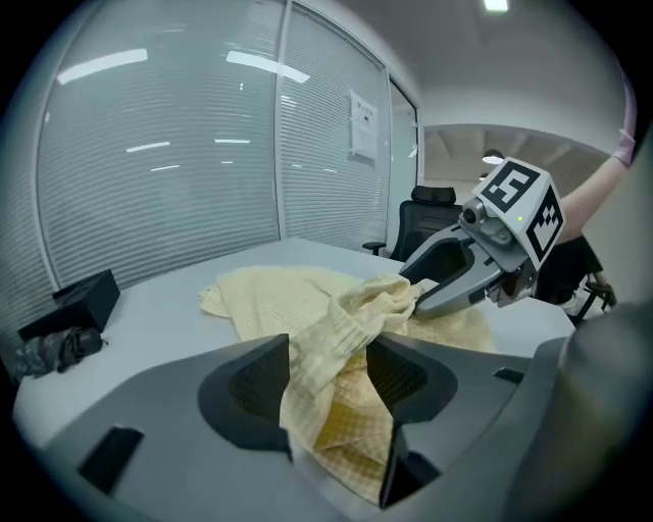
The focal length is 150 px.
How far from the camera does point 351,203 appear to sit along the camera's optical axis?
1.01 m

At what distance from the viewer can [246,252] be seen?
532mm

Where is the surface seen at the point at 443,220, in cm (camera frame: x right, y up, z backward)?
(85.2, 29.4, -95.1)

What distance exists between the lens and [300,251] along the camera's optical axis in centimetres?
53.4

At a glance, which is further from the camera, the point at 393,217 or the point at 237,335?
the point at 393,217

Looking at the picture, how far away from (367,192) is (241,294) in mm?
1125

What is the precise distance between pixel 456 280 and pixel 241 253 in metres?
0.60

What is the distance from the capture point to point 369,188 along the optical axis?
3.605 feet

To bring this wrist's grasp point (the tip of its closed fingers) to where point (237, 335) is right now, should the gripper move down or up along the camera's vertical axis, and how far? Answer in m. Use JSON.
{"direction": "down", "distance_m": 0.050}

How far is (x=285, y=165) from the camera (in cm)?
63.9

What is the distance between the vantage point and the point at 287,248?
57.0 cm

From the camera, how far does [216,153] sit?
44.0cm

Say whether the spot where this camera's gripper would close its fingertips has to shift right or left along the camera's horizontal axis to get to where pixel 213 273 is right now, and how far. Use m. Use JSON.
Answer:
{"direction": "left", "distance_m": 0.313}

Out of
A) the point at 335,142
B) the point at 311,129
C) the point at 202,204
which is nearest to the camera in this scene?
the point at 202,204

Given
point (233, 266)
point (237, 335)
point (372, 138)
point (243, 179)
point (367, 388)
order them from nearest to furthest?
point (367, 388)
point (237, 335)
point (233, 266)
point (243, 179)
point (372, 138)

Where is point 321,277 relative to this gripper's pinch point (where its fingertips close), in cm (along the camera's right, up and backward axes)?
(-1.8, 1.8, -20.4)

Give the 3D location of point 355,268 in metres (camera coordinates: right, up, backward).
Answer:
(0.075, -0.020, -0.396)

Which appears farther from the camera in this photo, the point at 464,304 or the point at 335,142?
the point at 335,142

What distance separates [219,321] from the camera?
8.11 inches

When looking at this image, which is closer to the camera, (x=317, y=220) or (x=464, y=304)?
(x=464, y=304)

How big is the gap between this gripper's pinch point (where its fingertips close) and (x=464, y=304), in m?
0.12

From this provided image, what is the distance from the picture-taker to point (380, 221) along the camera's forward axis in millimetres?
1321

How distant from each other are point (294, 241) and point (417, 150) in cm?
219.3

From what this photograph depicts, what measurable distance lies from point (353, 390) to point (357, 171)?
113.5 centimetres

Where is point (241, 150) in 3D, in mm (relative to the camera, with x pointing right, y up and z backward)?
(-342, 445, -495)

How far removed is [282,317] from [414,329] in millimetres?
173

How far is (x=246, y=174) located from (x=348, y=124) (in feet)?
2.43
